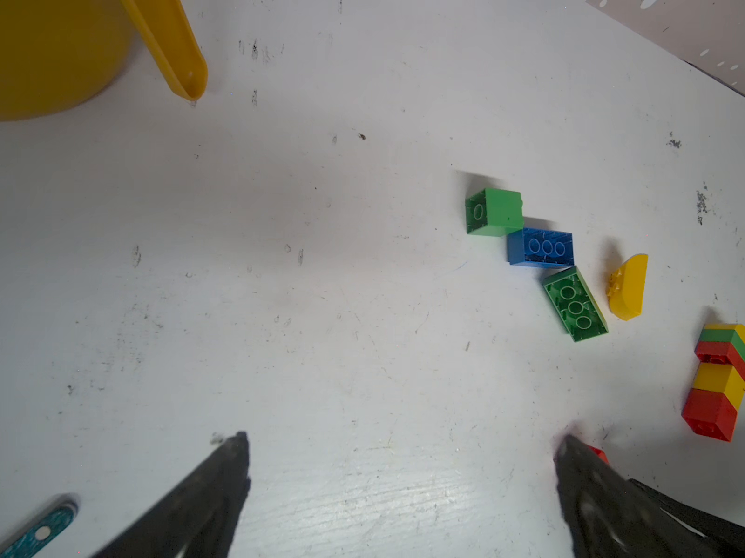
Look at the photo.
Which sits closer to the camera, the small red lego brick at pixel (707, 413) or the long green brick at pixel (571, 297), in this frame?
the long green brick
